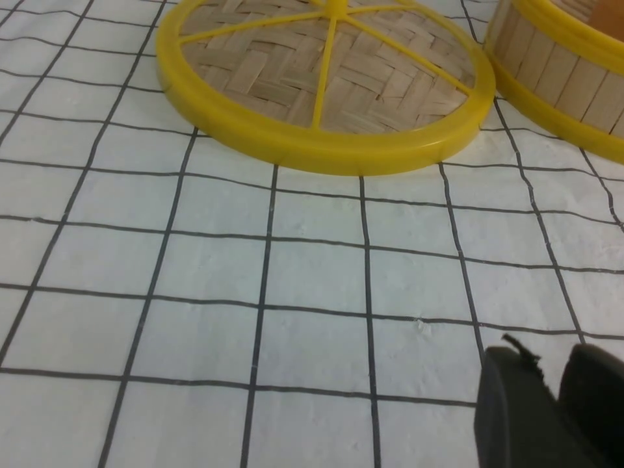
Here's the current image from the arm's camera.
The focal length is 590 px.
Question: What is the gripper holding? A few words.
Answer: Nothing visible

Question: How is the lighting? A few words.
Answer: Fairly dim but clear

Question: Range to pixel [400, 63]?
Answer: About 0.366m.

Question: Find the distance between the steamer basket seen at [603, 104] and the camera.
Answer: About 0.356m.

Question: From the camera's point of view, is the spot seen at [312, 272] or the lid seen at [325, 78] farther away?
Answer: The lid.

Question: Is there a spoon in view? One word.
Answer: No

